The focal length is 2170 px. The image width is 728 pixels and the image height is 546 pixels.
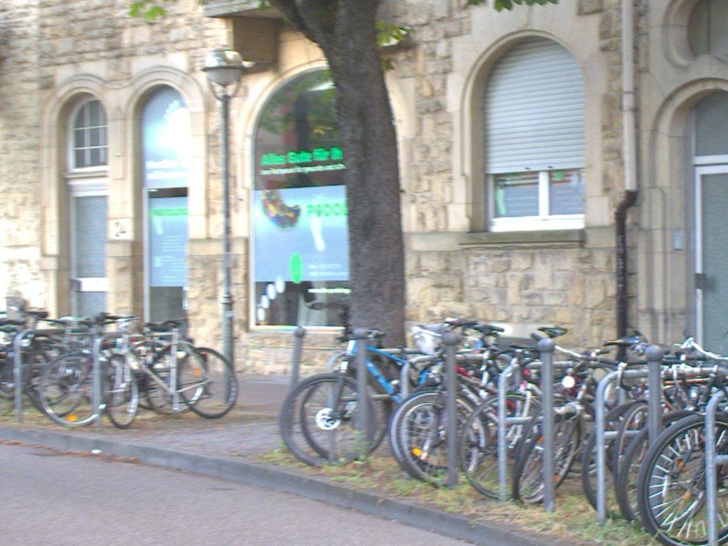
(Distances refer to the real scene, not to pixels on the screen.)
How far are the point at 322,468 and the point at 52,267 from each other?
14493 mm

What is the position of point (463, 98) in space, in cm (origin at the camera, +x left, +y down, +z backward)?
(-109, -190, -2378)

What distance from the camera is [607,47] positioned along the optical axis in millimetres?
21661

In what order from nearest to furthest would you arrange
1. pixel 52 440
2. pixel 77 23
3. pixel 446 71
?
pixel 52 440 < pixel 446 71 < pixel 77 23

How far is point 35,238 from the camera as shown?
30129 mm

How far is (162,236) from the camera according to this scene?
1124 inches

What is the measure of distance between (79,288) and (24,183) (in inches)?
69.0

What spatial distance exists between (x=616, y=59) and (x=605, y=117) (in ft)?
2.00

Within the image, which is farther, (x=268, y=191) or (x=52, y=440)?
(x=268, y=191)

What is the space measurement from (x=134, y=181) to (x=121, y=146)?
74 centimetres

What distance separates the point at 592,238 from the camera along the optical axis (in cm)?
2167

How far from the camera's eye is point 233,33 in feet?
89.5

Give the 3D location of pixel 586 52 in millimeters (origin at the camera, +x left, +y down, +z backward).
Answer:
(-2253, -2207, -21945)

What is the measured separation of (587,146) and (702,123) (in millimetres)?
1744

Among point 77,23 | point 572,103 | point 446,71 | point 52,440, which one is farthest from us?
point 77,23

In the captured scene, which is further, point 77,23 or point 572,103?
point 77,23

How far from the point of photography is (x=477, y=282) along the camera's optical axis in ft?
77.0

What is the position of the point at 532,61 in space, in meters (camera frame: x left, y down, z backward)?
(-1.79, -2.23, -23.05)

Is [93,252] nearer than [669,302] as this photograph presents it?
No

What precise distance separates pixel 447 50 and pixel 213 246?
192 inches

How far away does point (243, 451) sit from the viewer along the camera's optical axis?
17807 millimetres

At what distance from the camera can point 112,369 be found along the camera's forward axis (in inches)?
789

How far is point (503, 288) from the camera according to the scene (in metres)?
23.0
